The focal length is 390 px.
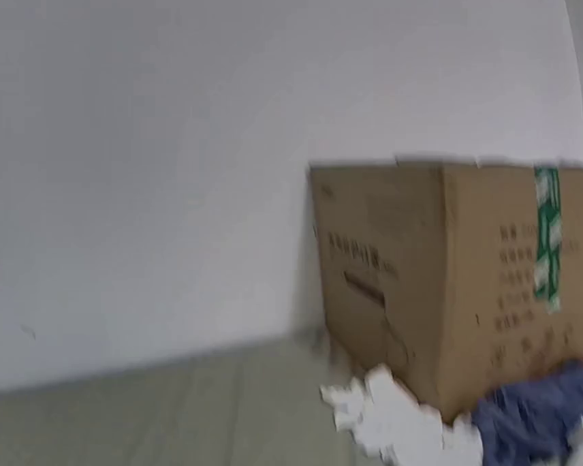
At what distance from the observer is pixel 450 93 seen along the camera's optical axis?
1.27 metres

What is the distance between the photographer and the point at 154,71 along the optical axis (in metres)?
0.99

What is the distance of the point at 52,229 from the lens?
953 mm

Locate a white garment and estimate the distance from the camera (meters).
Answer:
(401, 426), 0.628 meters

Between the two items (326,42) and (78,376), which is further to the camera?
(326,42)

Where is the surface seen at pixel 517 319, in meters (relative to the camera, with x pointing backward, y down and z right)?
(-0.664, 0.145, 0.444)

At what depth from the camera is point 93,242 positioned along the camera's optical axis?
99.4 cm

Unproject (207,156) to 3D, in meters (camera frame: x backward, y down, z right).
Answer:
(-1.064, -0.220, -0.229)

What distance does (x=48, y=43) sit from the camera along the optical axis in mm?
879

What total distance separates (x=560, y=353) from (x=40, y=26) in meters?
1.56

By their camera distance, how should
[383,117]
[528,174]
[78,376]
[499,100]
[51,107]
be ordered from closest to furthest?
[528,174] → [51,107] → [78,376] → [383,117] → [499,100]

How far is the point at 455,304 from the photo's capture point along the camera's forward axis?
61.5 centimetres

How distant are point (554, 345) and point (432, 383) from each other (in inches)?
13.13

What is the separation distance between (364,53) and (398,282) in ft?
2.55

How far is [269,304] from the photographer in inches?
46.28

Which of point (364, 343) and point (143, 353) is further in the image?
point (143, 353)

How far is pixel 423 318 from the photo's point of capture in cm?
67.4

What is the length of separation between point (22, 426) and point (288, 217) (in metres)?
0.95
